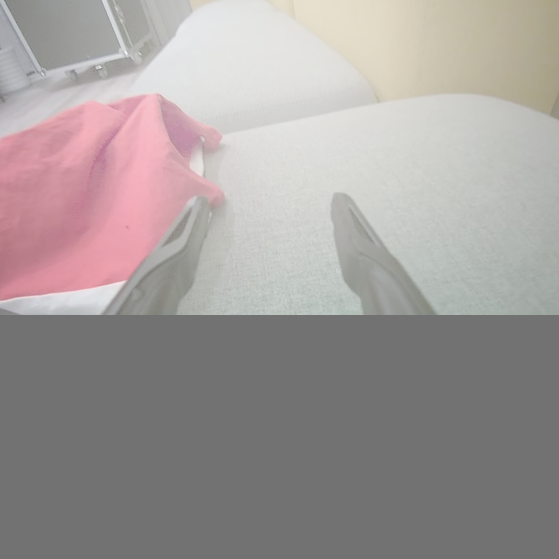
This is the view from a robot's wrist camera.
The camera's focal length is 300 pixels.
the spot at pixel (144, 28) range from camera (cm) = 283
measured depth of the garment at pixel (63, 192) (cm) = 19
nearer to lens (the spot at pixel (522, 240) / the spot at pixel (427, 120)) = spot at pixel (522, 240)
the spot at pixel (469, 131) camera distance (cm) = 33
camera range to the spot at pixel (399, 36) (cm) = 53
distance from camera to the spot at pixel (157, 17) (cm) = 319
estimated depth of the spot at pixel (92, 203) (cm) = 20
